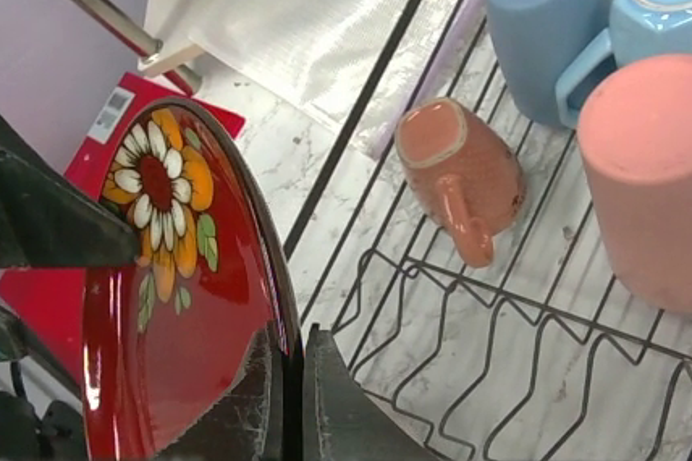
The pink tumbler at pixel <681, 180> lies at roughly 24.1 cm from the camera.
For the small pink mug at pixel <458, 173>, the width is 6.0 cm.
